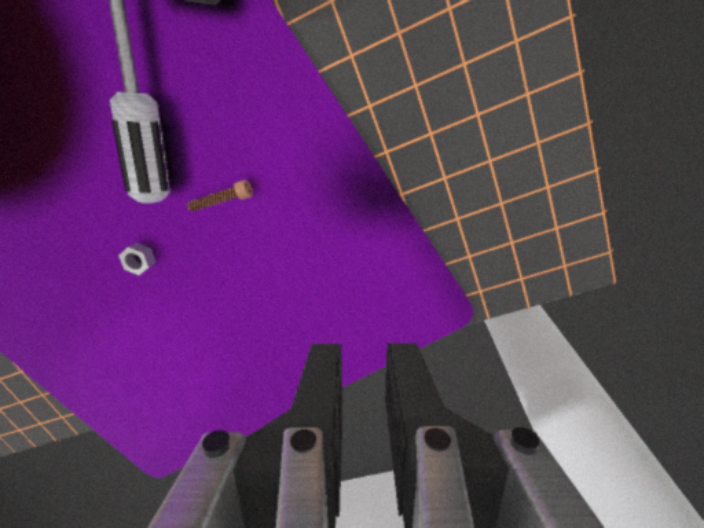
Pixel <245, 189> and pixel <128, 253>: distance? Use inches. 2.8 inches
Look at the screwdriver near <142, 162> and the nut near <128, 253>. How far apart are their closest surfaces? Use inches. 1.1 inches
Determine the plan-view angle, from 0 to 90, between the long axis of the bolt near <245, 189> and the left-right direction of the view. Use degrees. 18 deg
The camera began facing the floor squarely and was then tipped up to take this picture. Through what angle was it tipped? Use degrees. 24 deg
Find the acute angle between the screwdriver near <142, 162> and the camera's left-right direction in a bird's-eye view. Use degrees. 87 deg
